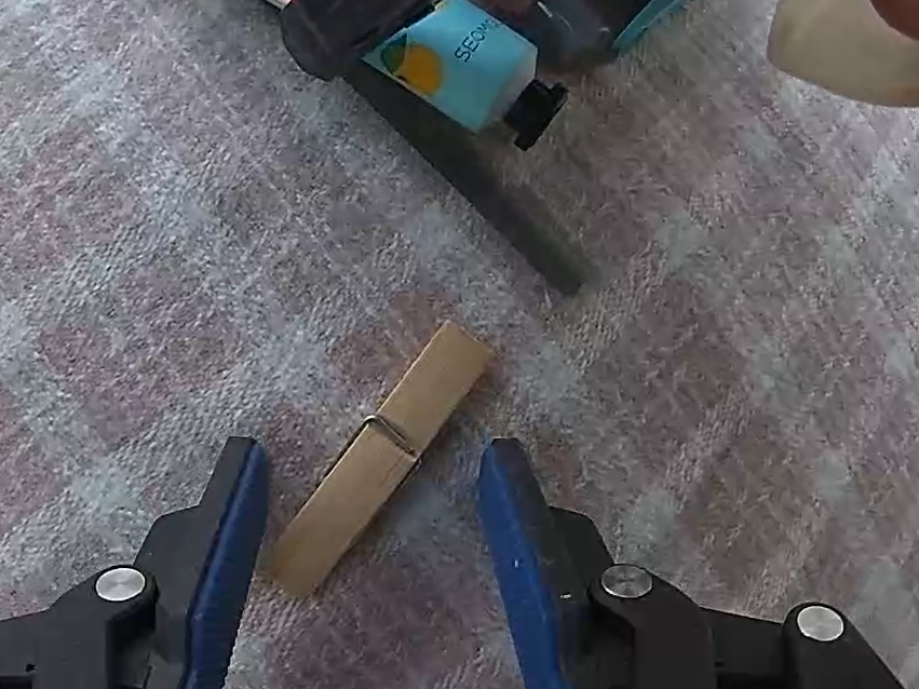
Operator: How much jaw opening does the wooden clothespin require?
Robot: 12 millimeters
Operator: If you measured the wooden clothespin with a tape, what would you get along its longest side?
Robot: 63 millimeters
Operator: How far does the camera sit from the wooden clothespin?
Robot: 126 millimeters
